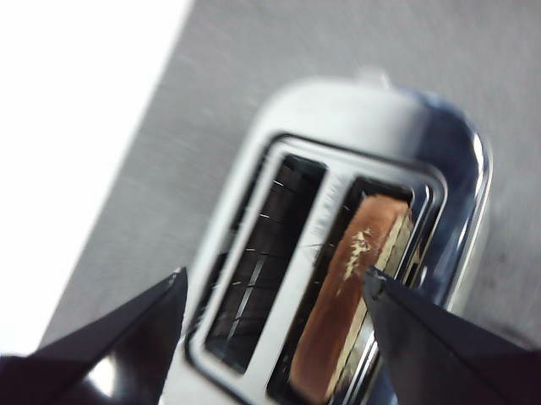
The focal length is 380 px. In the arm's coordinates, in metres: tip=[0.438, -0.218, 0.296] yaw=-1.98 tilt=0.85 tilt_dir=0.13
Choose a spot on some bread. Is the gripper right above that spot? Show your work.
Bread: at (351, 288)
Spot straight below the gripper: (332, 293)
Gap right in the image ≈ 0.009 m
Gap up in the image ≈ 0.002 m
Image right, in the arm's axes = (cos(yaw), sin(yaw)) = (cos(-1.98), sin(-1.98)) = (-0.398, -0.917)
Image up, in the arm's axes = (-sin(yaw), cos(yaw)) = (0.917, -0.398)
Move = gap right · image right + gap up · image up = 0.009 · (-0.398, -0.917) + 0.002 · (0.917, -0.398) = (-0.002, -0.009) m
Goal = tip + move = (0.438, -0.218) + (-0.002, -0.009) = (0.436, -0.227) m
Distance to move = √((-0.002)² + (-0.009)²) = 0.009 m
Lined up (within 0.02 m)? 0.009 < 0.02, so yes
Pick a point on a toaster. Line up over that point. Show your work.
Toaster: at (355, 110)
Spot straight below the gripper: (332, 293)
Gap right in the image ≈ 0.005 m
Gap up in the image ≈ 0.117 m
Image right, in the arm's axes = (cos(yaw), sin(yaw)) = (cos(-1.98), sin(-1.98)) = (-0.398, -0.917)
Image up, in the arm's axes = (-sin(yaw), cos(yaw)) = (0.917, -0.398)
Move = gap right · image right + gap up · image up = 0.005 · (-0.398, -0.917) + 0.117 · (0.917, -0.398) = (0.105, -0.051) m
Goal = tip + move = (0.438, -0.218) + (0.105, -0.051) = (0.543, -0.269) m
Distance to move = √(0.105² + (-0.051)²) = 0.117 m
Already lined up (within 0.02 m)? 0.117 ≥ 0.02, so no
